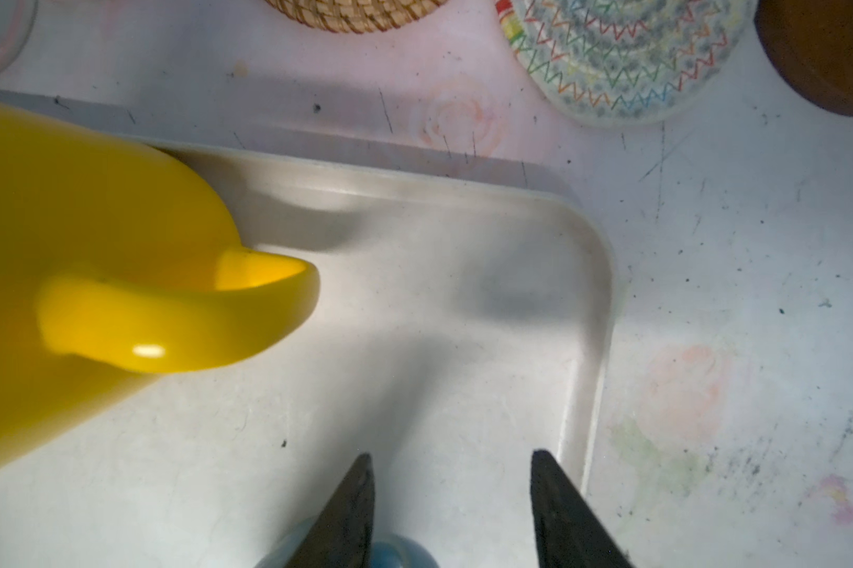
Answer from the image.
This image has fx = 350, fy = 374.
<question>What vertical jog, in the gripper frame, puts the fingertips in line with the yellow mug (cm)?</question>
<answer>up: 5.6 cm</answer>
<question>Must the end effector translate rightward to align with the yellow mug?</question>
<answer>no</answer>
